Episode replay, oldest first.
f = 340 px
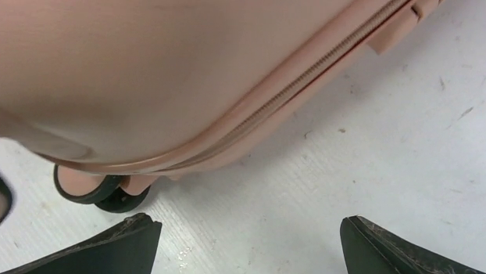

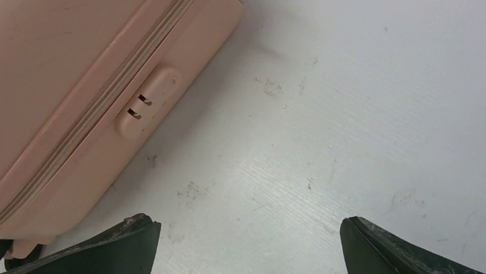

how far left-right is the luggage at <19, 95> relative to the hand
16.6 centimeters to the left.

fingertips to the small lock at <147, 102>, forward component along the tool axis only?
17.4 centimeters.

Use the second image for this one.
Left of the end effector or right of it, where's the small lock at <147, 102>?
Left.

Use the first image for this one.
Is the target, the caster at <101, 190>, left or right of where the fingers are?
Left.

